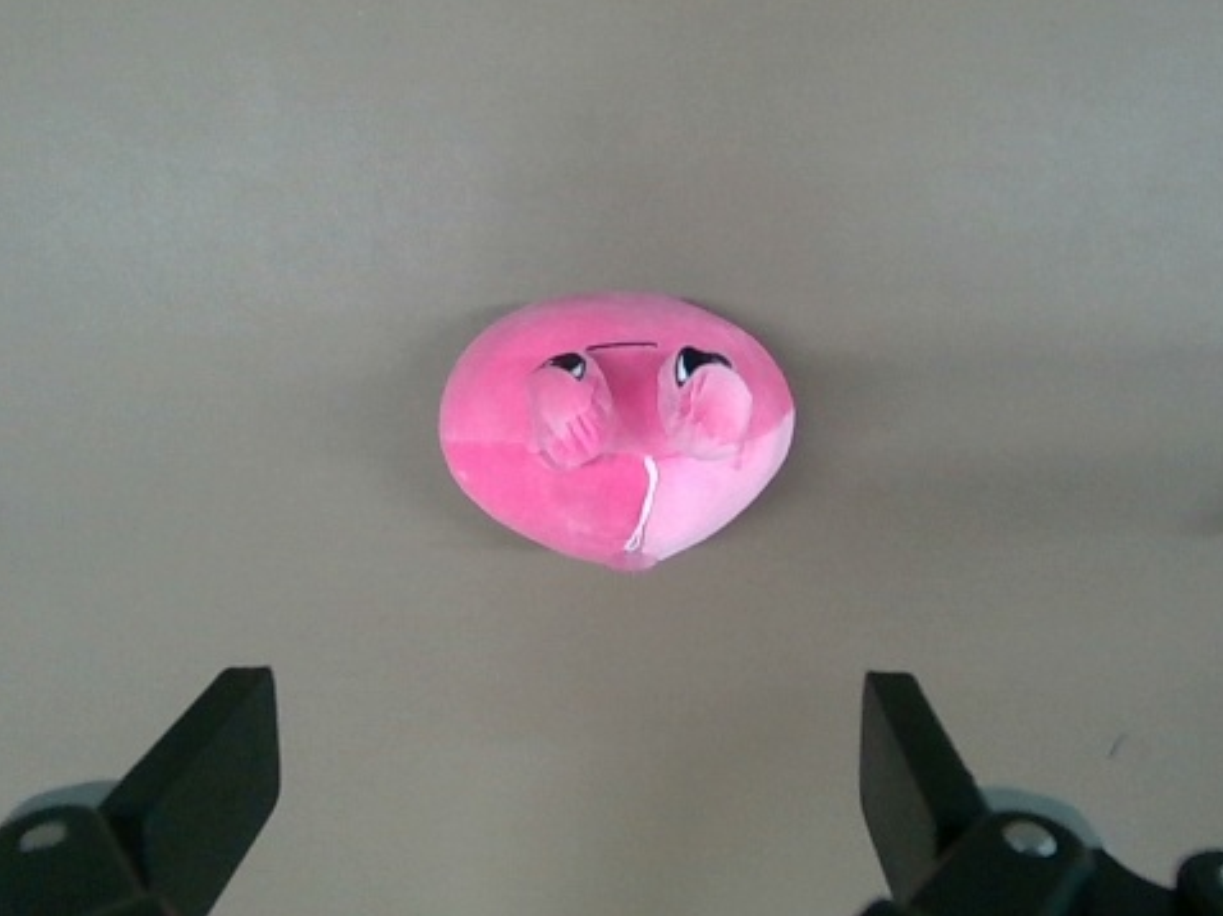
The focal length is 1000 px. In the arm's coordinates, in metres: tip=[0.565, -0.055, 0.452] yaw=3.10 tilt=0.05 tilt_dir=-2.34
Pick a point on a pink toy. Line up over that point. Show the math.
Pink toy: at (615, 423)
Where the gripper would land: (590, 467)
Gap right in the image: about 0.012 m
Gap up in the image: about 0.016 m
Image right, in the arm's axes = (cos(yaw), sin(yaw)) = (cos(3.10), sin(3.10)) = (-0.999, 0.042)
Image up, in the arm's axes = (-sin(yaw), cos(yaw)) = (-0.042, -0.999)
Move = gap right * image right + gap up * image up = 0.012 * (-0.999, 0.042) + 0.016 * (-0.042, -0.999) = (-0.013, -0.015) m
Goal = tip + move = (0.565, -0.055) + (-0.013, -0.015) = (0.552, -0.070) m
Length of the move = sqrt((-0.013)^2 + (-0.015)^2) = 0.01985 m
Already lined up (within 0.02 m)? 0.01985 < 0.02, so yes
